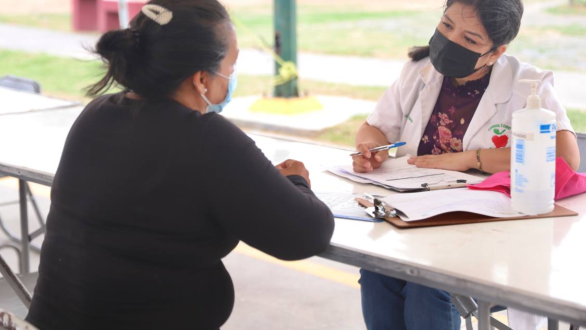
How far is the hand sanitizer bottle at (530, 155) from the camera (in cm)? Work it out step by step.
Endpoints: (535, 80), (532, 214)
Actual size: about 29.5 cm
Size in pixels = sqrt((535 - 532)^2 + (214 - 80)^2) = 134 px
Focal length: about 710 px
Depth = focal length * actual size / size in pixels = 710 * 29.5 / 134 = 156.3 cm
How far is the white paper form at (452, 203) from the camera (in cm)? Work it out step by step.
Endpoints: (388, 206), (511, 202)
Actual size: about 29.1 cm
Size in pixels = sqrt((511 - 388)^2 + (206 - 202)^2) = 123 px
Depth = focal length * actual size / size in pixels = 710 * 29.1 / 123 = 168.0 cm
